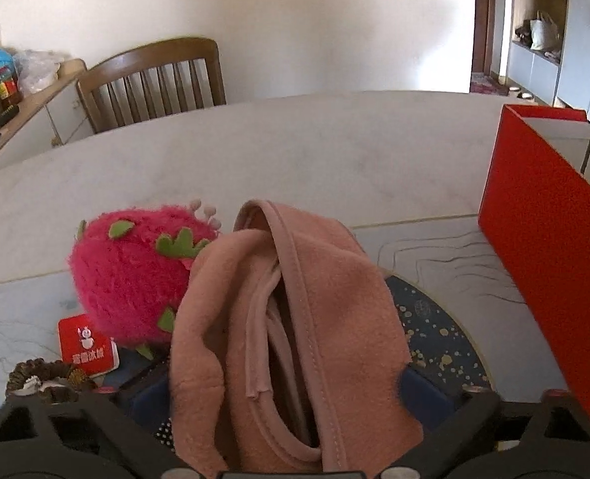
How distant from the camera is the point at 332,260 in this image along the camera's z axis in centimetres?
19.6

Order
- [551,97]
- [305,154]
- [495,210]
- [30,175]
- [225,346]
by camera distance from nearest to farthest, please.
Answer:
[225,346]
[495,210]
[305,154]
[30,175]
[551,97]

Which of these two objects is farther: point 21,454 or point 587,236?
point 587,236

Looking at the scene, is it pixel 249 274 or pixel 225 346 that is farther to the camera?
pixel 249 274

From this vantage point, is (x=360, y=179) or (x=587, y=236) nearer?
(x=587, y=236)

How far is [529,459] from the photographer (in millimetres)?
59

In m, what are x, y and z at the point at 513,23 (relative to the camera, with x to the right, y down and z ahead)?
(1.852, -1.912, 2.431)

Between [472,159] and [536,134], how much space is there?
0.677ft

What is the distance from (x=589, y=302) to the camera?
17.3 cm

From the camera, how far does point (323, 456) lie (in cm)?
13.0

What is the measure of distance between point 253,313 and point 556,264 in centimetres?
19.7

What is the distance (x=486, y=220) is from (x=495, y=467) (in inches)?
11.06

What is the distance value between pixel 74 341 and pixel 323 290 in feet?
0.671

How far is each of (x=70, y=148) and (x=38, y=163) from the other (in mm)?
71

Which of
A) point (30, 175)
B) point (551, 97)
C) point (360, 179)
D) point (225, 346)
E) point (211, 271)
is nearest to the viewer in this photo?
point (225, 346)

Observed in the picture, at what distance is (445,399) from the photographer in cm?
10.8

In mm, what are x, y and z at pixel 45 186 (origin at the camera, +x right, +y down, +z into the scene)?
(-384, -93, 488)

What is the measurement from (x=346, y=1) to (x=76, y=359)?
1265mm

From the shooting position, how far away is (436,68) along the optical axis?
1251mm

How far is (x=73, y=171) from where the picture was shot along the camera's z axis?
0.503 metres

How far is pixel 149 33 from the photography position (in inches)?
42.09

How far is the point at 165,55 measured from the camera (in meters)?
1.052

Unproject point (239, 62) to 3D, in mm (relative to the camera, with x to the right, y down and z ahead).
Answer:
(-187, -613, 1187)
